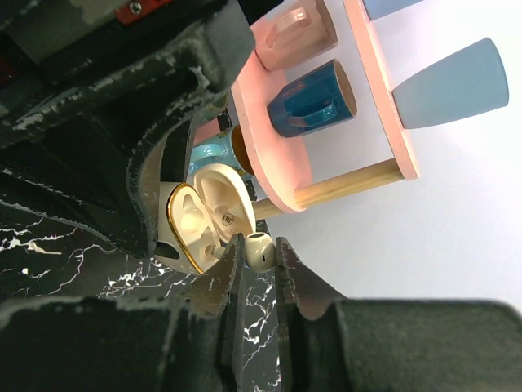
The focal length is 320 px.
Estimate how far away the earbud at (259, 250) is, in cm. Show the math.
Real size ≈ 1.8 cm
Endpoints: (259, 232), (259, 273)
Size in pixels = 273 - 232 = 41 px
Distance from the camera = focal length × real size / size in pixels = 320 × 1.8 / 41 = 14.0 cm
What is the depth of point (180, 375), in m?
0.04
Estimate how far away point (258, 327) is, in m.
0.63
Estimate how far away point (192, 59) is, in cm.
4.9
